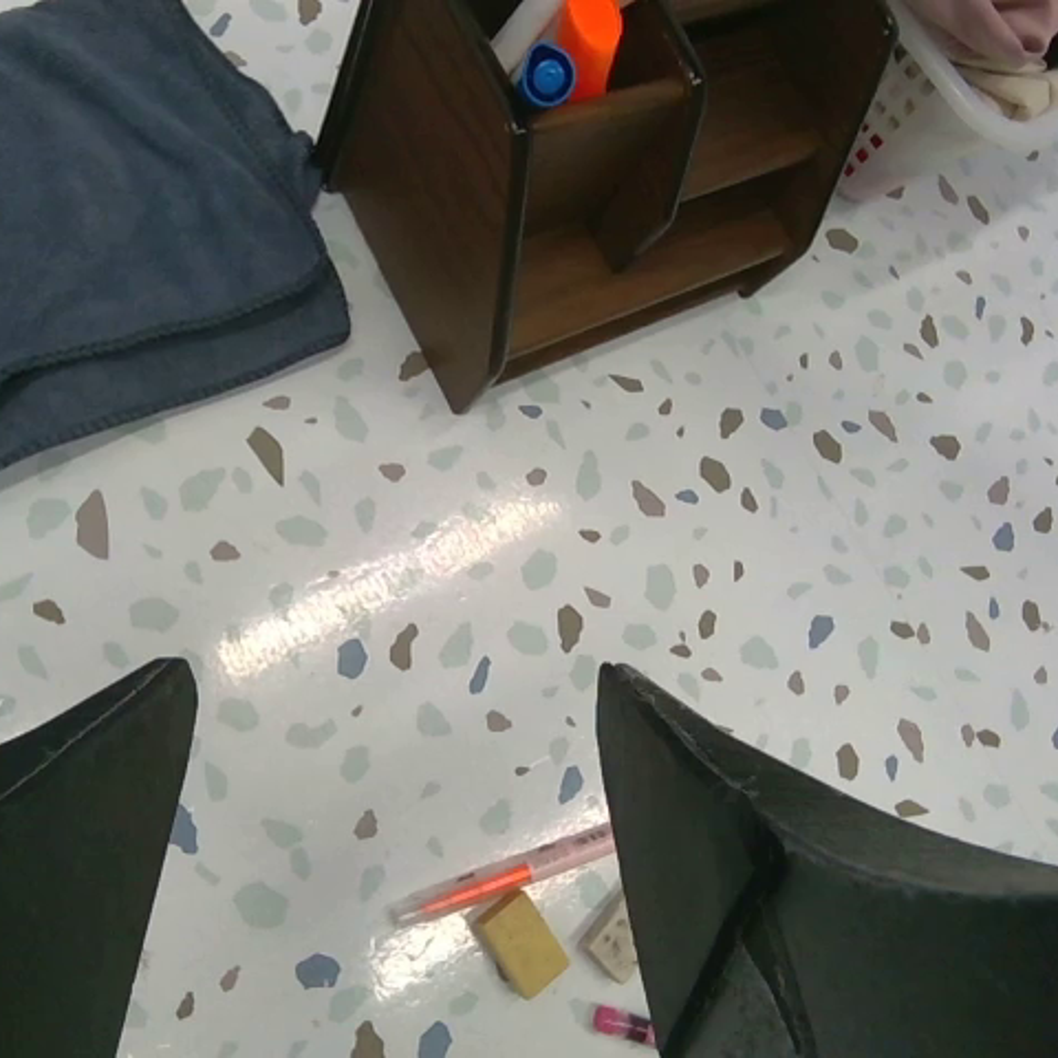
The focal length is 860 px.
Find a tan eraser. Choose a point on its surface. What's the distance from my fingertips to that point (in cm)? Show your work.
Where the fingertips would meet: pixel (391, 678), depth ≈ 14.8 cm
Tan eraser: pixel (516, 935), depth ≈ 32.0 cm
Ahead = object depth − fingertip depth = 32.0 − 14.8 = 17.2 cm
Right of the fingertips ≈ 3.7 cm
Down from the fingertips ≈ 12.5 cm
Distance = √(ahead² + right² + down²) = √(17.2² + 3.7² + 12.5²) = 21.6 cm
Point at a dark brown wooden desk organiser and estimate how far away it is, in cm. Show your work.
Pixel: (545, 230)
Opposite edges: (351, 204), (825, 204)
Apparent size = 825 − 351 = 474 px
True size ≈ 21.5 cm
Distance from the camera = focal length × true size ÷ apparent size = 860 × 21.5 ÷ 474 = 39.0 cm
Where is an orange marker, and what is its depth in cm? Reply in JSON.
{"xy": [594, 56], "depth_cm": 27.2}
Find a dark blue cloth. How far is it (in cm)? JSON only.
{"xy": [20, 232], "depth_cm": 33.9}
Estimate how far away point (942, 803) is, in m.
0.399
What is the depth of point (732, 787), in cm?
8.9
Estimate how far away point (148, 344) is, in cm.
34.2
